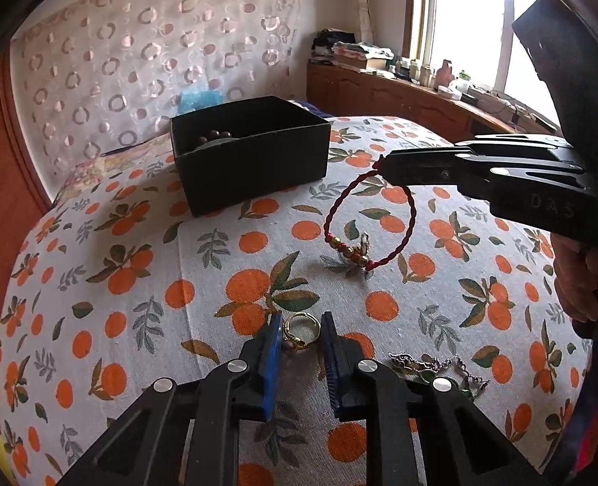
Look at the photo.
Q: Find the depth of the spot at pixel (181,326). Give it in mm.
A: 124
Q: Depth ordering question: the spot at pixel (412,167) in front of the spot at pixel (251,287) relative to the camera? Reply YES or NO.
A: YES
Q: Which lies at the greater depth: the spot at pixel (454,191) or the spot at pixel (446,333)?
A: spot at pixel (454,191)
